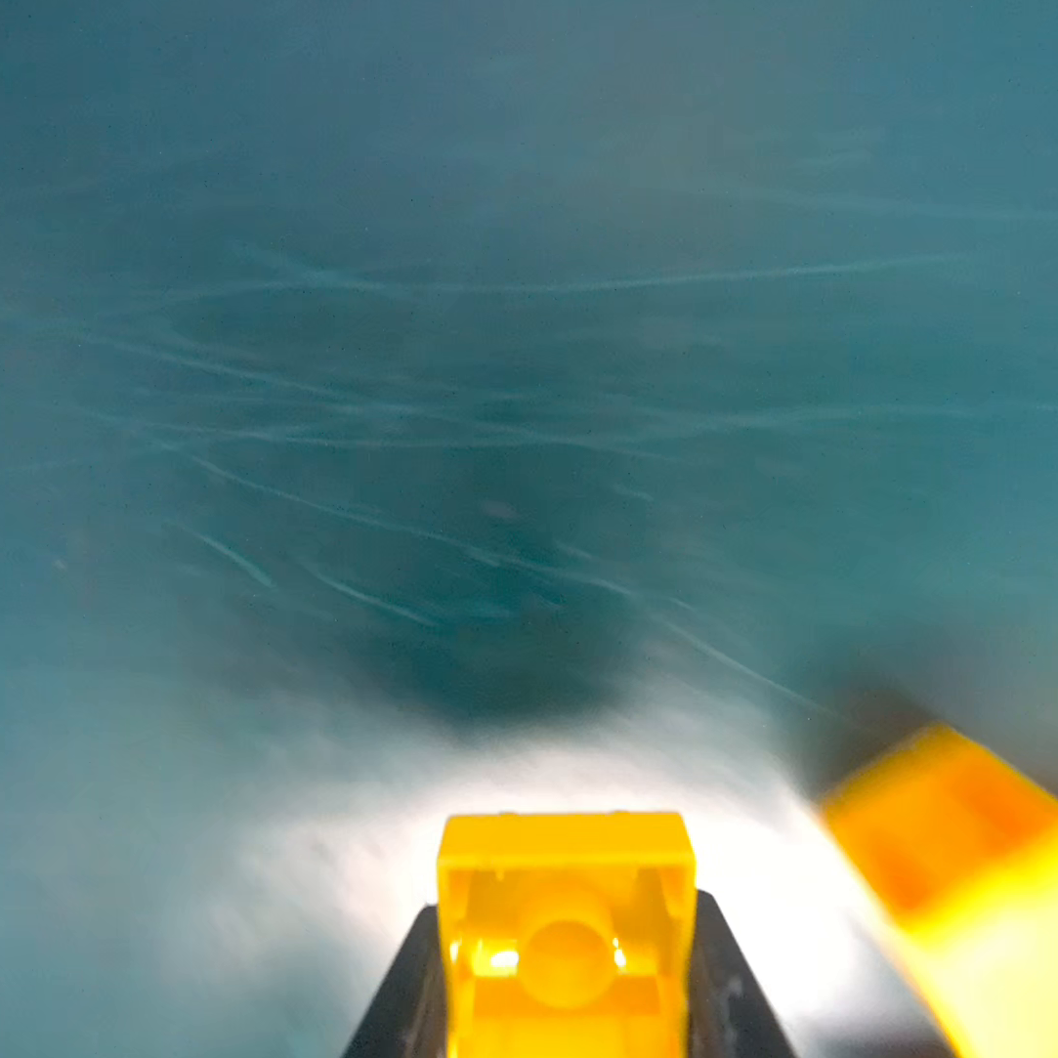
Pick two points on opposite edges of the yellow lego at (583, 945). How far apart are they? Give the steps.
Actual span ~ 3.1 cm
Opposite edges: (444, 945), (691, 945)
Apparent span = 691 - 444 = 247 px
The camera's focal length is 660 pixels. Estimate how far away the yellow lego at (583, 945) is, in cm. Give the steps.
Distance from the camera = focal length * actual span / apparent span = 660 * 3.1 / 247 = 8.3 cm
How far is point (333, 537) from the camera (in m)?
0.112
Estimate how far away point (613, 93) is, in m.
0.102
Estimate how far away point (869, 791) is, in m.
0.126
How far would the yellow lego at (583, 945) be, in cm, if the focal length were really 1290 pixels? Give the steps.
Distance from the camera = focal length * actual span / apparent span = 1290 * 3.1 / 247 = 16.2 cm
